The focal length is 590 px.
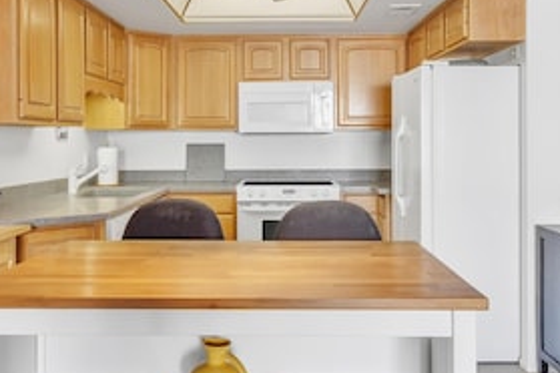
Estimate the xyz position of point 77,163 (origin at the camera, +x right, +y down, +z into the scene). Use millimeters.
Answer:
(-1599, -189, 4679)

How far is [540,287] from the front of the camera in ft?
11.0

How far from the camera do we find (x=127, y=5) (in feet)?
12.7

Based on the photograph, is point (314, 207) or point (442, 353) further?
point (314, 207)

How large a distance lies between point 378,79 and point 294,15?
3.02 ft

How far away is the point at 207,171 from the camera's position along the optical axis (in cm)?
541

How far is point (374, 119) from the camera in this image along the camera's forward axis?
16.1 feet

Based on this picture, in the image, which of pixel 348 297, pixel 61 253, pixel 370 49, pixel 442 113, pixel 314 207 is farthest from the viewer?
pixel 370 49

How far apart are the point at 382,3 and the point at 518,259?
1.79 meters

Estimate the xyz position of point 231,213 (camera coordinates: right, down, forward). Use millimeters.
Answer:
(-387, 211, 4790)

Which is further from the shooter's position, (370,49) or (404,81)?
(370,49)

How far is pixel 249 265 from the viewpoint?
164 cm

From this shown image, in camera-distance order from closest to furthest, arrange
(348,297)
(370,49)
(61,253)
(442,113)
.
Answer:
(348,297) < (61,253) < (442,113) < (370,49)

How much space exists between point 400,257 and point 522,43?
7.14ft

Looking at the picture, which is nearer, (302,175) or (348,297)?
(348,297)

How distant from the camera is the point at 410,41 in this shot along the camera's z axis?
15.4 feet

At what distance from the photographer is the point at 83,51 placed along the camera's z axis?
3.75 metres

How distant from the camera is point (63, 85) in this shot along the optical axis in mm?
3439

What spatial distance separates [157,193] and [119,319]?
315 centimetres

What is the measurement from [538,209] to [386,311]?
245 cm

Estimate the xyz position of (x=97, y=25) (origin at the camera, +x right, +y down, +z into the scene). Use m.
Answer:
(-1.26, -1.12, 4.03)

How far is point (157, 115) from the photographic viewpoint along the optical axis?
4.89 m

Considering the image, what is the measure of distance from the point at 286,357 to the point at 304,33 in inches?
140
